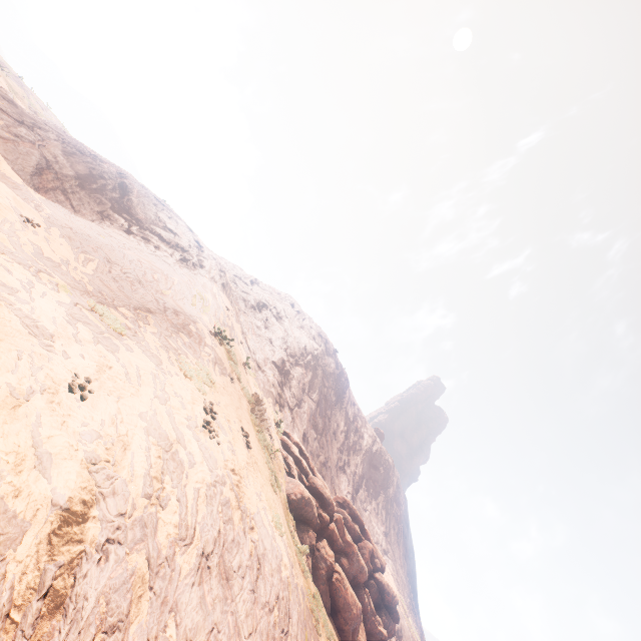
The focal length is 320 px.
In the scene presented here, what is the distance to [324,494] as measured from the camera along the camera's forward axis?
1764cm

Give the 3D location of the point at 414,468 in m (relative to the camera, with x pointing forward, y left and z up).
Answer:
(75.94, -22.19, -35.00)

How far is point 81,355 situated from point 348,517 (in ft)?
75.3

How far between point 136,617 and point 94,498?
5.36 ft

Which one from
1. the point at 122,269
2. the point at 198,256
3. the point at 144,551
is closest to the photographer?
the point at 144,551

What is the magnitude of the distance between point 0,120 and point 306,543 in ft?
85.1

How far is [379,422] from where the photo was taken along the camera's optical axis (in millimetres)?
77562

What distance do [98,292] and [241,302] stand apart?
62.7ft

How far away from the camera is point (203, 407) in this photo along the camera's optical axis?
29.2 ft

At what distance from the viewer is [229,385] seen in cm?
1313

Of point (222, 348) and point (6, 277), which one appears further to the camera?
point (222, 348)

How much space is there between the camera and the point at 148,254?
647 inches

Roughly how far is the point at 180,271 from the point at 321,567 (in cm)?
1645

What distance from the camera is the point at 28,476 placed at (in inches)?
138

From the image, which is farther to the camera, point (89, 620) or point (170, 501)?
point (170, 501)

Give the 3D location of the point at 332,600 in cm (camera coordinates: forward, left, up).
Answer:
(1503, -54, -1313)

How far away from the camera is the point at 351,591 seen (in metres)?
15.8

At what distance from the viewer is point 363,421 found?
55000mm

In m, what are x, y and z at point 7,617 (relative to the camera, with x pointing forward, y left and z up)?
(2.80, 2.74, -2.60)

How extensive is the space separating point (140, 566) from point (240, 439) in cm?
594

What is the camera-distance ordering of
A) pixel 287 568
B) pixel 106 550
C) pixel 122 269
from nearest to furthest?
pixel 106 550 → pixel 287 568 → pixel 122 269

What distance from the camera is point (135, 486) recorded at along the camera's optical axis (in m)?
4.93

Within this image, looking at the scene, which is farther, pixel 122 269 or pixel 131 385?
pixel 122 269
